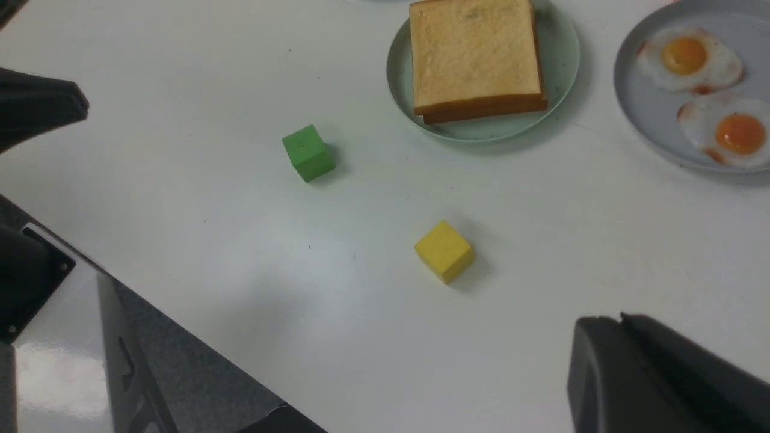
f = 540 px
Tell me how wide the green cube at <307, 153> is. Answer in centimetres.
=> Approximately 3.7cm.
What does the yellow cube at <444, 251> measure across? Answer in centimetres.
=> About 4.5cm across.
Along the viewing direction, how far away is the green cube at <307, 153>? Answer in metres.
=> It's 0.515m away.
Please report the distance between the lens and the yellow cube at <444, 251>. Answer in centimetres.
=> Looks like 45.5cm.
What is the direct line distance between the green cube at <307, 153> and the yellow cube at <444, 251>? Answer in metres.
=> My estimate is 0.164m.
